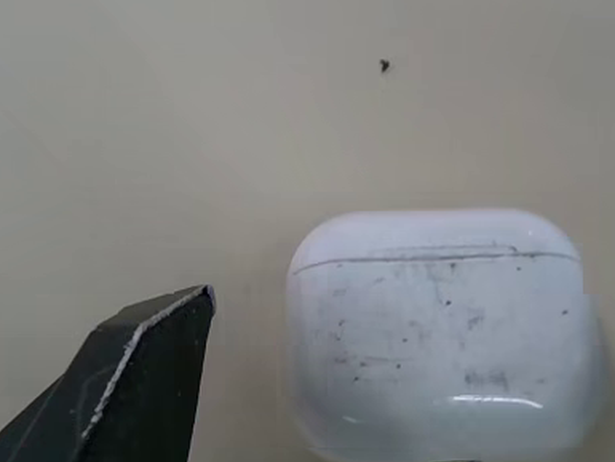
[request] How far does the camera sit from the surface at x=299, y=275?
A: 10.2 cm B: 6.2 cm
[reply] A
[request] For this photo, is the surface at x=99, y=371 or the white earbud case near x=440, y=336 closer to the camera?
A: the surface at x=99, y=371 B: the white earbud case near x=440, y=336
[reply] A
[request] distance camera the surface at x=321, y=360
A: 6.5 cm B: 9.5 cm
[reply] B
[request] Please report the distance between the lens and the surface at x=510, y=448.
A: 9.2 cm B: 19.6 cm
[reply] A
[request] Looking at this photo, what's the depth of the surface at x=441, y=378?
A: 2.0 cm B: 9.1 cm C: 0.9 cm D: 4.3 cm
[reply] B
[request] Estimate the distance that separates the white earbud case near x=440, y=336 and the surface at x=47, y=398.
A: 2.5 cm B: 5.3 cm
[reply] B
[request] Could you figure out which of the surface at x=47, y=398 and the surface at x=371, y=413 is farther away?
A: the surface at x=47, y=398 B: the surface at x=371, y=413
[reply] B
